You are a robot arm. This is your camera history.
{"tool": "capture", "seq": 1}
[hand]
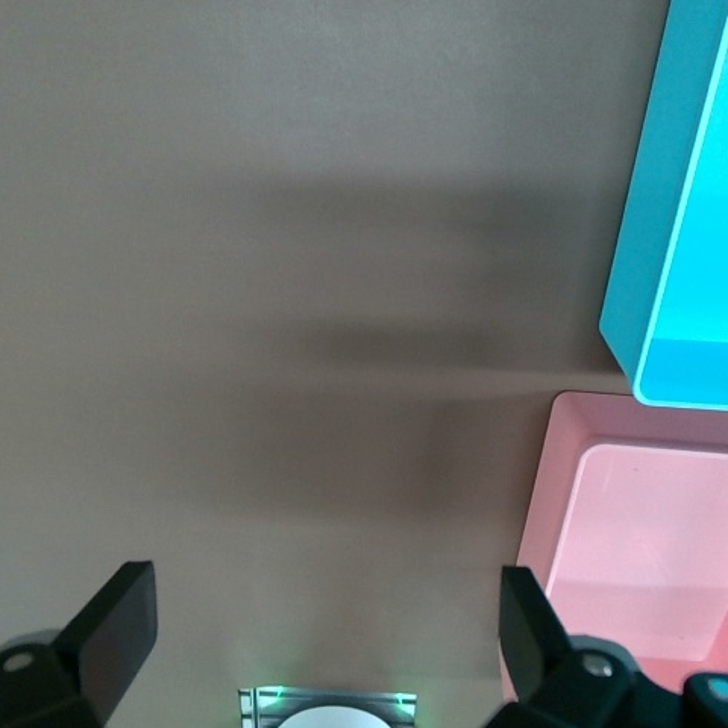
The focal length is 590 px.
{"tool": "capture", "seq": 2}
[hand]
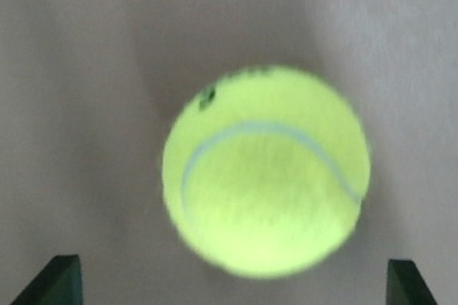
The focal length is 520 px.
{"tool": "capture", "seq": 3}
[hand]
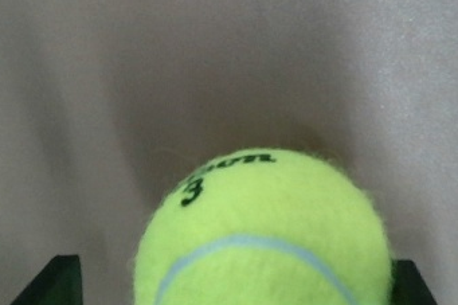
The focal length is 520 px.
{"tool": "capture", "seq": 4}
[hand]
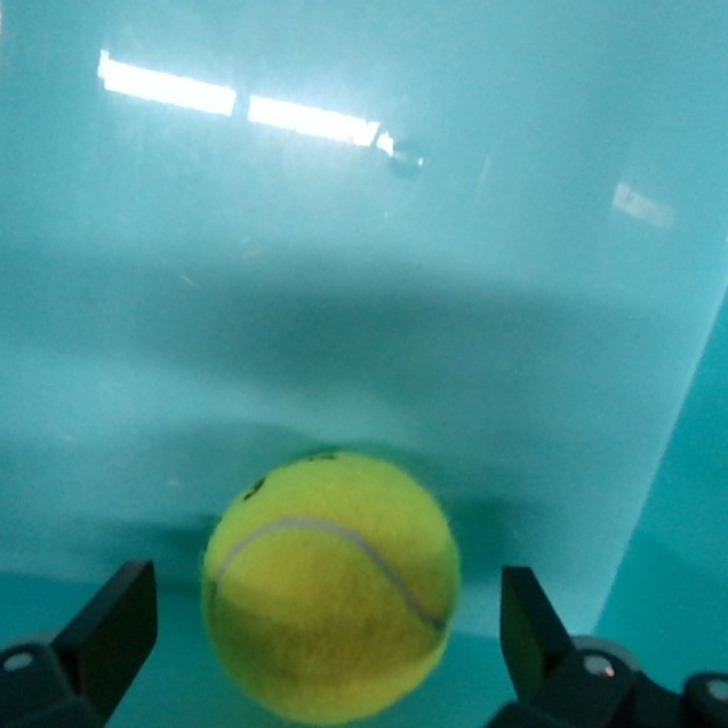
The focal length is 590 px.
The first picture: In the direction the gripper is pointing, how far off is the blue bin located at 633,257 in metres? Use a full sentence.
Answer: For the fingertips to be even with the blue bin located at 633,257, the arm must advance 0.249 metres.
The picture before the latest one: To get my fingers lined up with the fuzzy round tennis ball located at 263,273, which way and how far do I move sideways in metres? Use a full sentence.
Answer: Measured sideways from the fingers, the position of the fuzzy round tennis ball located at 263,273 is 0.008 metres right.
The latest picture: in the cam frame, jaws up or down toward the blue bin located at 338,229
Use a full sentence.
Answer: Pointing the TCP at the blue bin located at 338,229 means moving it in the image up.
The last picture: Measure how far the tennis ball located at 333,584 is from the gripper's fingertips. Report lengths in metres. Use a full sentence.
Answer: From the fingertips, the distance to the tennis ball located at 333,584 comes to 0.019 metres.
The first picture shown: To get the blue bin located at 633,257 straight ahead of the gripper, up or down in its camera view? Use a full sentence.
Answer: For the jaws to point directly at the blue bin located at 633,257, the camera frame direction is up.
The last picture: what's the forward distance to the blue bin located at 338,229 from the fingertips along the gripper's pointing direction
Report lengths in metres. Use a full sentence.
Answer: Along the tool axis, the blue bin located at 338,229 sits beyond the tool tip by 0.017 metres.
